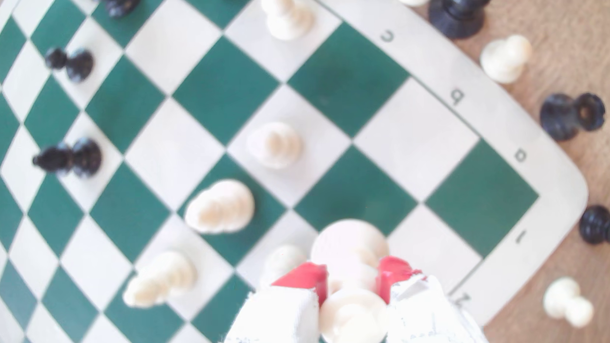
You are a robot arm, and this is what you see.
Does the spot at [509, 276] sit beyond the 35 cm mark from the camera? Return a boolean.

False

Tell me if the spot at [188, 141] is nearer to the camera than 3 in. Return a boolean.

False

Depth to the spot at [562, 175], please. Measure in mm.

165 mm.

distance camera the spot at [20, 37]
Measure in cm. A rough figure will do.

The camera is 20 cm from the spot at [20, 37].

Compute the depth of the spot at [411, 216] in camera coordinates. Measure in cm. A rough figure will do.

Approximately 18 cm.

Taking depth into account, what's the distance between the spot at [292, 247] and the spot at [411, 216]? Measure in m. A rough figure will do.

Straight line: 0.05 m.

